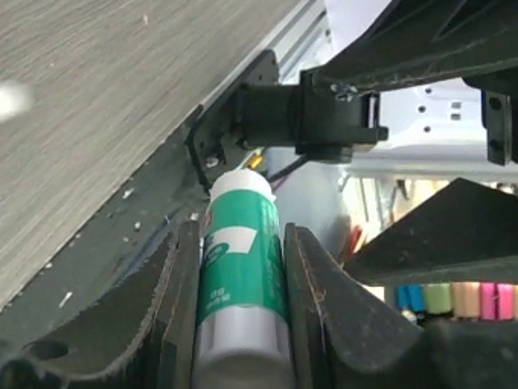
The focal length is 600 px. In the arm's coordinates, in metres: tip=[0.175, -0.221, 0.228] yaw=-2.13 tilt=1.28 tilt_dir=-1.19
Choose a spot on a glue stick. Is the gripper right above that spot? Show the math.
Glue stick: pixel (244, 385)
Going straight down, the gripper lands at: (240, 229)
Offset right in the picture ~ -0.040 m
Offset up in the picture ~ -0.021 m
Picture right, in the arm's axes = (cos(yaw), sin(yaw)) = (cos(-2.13), sin(-2.13)) = (-0.531, -0.848)
Picture up, in the arm's axes = (-sin(yaw), cos(yaw)) = (0.848, -0.531)
Move = offset right * picture right + offset up * picture up = -0.040 * (-0.531, -0.848) + (-0.021) * (0.848, -0.531) = (0.003, 0.045) m
Target = tip + move = (0.175, -0.221) + (0.003, 0.045) = (0.178, -0.176) m
Length of the move = sqrt(0.003**2 + 0.045**2) = 0.045 m
Lined up (within 0.02 m)? 0.045 >= 0.02, so no
